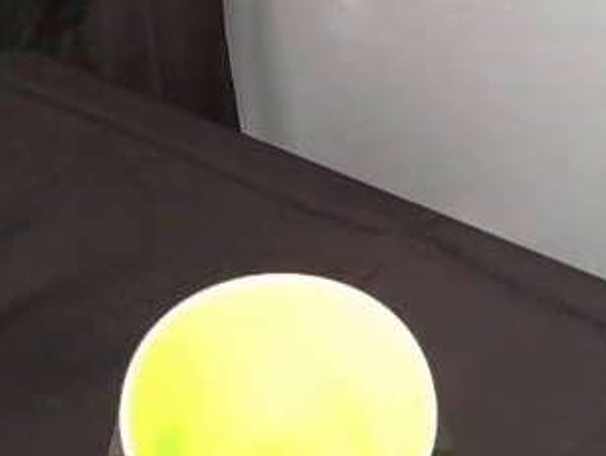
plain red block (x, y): Not in frame
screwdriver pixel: Not visible
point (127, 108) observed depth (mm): 692
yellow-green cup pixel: (278, 421)
